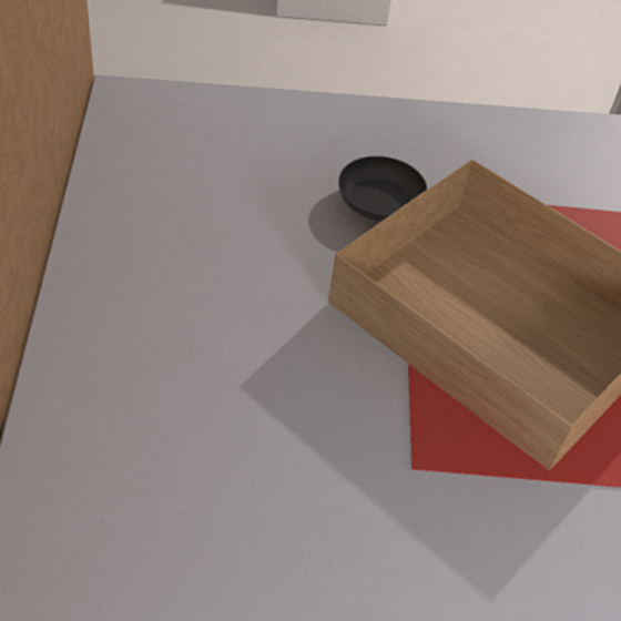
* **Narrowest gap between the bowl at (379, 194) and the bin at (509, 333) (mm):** 16 mm
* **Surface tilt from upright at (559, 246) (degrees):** 0 degrees
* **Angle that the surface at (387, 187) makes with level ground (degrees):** 0 degrees
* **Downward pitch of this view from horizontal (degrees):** 48 degrees
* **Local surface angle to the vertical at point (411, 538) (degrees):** 90 degrees
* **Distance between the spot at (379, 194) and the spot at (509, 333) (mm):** 252 mm
